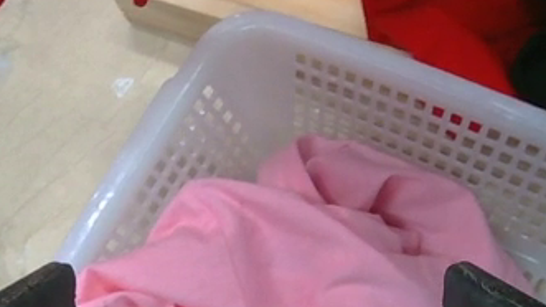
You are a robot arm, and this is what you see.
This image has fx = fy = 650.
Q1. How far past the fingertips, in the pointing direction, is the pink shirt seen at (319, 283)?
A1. 10.2 cm.

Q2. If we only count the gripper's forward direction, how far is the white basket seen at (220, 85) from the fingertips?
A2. 21.1 cm.

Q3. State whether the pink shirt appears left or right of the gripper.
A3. Right.

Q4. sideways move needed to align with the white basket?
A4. Left 2.4 cm.

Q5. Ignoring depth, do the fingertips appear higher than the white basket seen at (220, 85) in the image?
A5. No.

